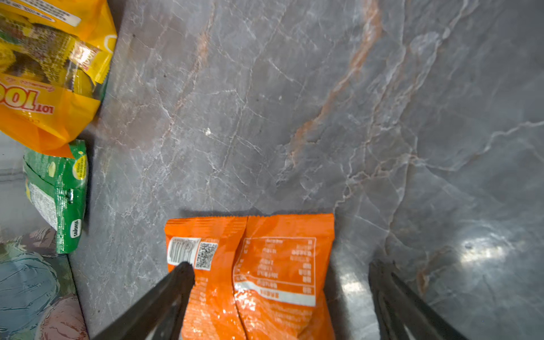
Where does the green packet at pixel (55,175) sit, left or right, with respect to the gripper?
Left.

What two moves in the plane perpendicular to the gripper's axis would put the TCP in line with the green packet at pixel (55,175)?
Left: 10.2 inches, down: 1.0 inches.

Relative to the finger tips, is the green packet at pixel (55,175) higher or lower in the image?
Higher.

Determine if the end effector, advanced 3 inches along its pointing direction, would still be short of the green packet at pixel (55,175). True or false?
True.

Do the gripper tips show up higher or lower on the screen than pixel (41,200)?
Lower.

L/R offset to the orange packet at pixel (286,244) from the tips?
Right: 0.2 inches.

